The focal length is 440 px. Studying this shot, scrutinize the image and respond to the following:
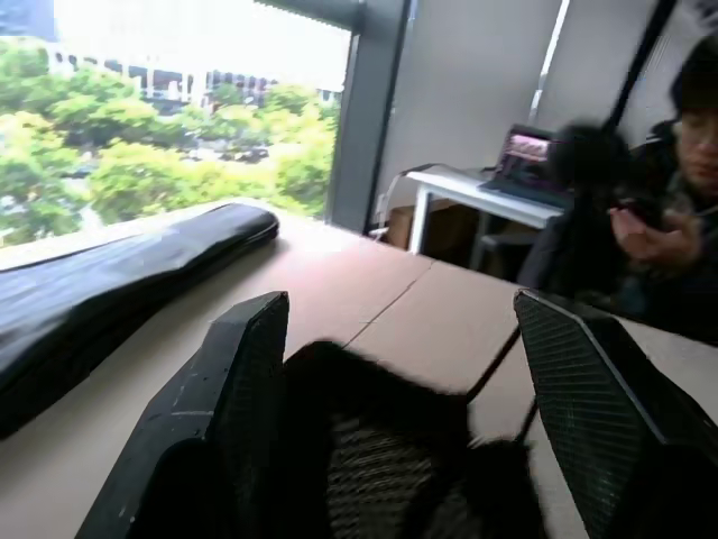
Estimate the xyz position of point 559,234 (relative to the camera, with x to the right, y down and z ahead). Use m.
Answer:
(0.387, -0.071, 0.855)

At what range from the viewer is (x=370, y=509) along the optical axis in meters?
0.248

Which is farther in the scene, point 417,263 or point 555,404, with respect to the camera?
point 417,263

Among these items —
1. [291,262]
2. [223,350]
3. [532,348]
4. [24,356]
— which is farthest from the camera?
[291,262]

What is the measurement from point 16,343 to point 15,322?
2.9 cm

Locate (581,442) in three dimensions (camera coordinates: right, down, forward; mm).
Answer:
(37, 29, 73)

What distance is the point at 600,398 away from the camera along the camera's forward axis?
68mm

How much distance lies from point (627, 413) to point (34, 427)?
33.0cm

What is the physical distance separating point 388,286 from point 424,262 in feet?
0.458

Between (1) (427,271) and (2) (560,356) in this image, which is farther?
(1) (427,271)

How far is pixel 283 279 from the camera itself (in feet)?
1.743

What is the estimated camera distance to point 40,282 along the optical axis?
14.24 inches

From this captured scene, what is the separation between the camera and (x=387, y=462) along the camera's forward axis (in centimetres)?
27.8

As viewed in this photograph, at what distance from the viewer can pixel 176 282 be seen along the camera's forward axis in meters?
0.421

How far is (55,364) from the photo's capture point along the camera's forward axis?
30.0 cm

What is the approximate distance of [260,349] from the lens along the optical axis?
0.081 meters

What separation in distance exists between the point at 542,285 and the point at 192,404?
2.886ft

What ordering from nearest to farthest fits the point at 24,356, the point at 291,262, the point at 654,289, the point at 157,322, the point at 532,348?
the point at 532,348, the point at 24,356, the point at 157,322, the point at 291,262, the point at 654,289

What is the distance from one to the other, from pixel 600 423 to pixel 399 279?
52.4 centimetres

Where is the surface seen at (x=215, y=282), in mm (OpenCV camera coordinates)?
(-160, 13, 494)

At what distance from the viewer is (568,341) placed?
0.079 m

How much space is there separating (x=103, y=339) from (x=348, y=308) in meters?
0.240

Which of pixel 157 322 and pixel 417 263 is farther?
pixel 417 263
